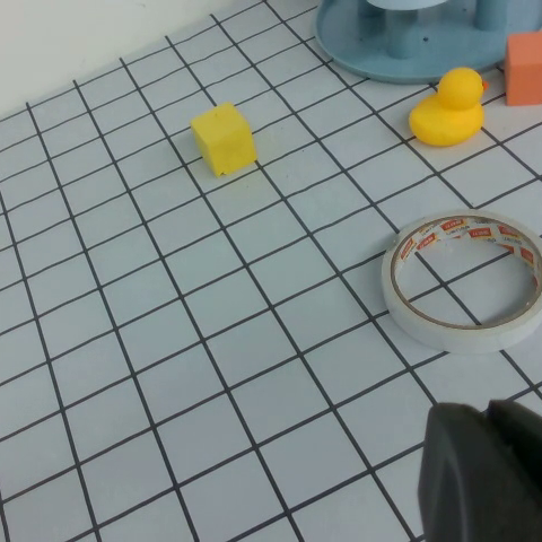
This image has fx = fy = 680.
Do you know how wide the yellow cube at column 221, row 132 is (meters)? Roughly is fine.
0.04 m
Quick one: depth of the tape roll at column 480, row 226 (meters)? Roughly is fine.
0.42 m
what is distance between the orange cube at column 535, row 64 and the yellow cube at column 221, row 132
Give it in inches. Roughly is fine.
8 in
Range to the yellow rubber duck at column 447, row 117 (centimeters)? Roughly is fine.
47 cm
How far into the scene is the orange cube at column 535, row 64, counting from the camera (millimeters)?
463 mm
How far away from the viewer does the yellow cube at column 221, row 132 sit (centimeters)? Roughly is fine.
49 cm
